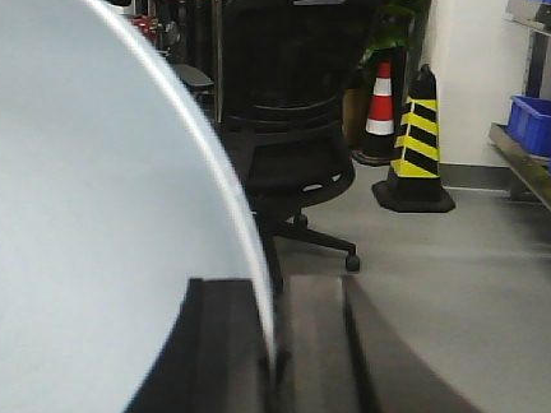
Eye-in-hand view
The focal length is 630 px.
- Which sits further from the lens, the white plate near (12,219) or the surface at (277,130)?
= surface at (277,130)
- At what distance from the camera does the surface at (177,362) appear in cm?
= 9.0
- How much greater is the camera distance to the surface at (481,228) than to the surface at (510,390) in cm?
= 86.9
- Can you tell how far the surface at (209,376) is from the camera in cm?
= 8.8
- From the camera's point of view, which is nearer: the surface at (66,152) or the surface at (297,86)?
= surface at (66,152)
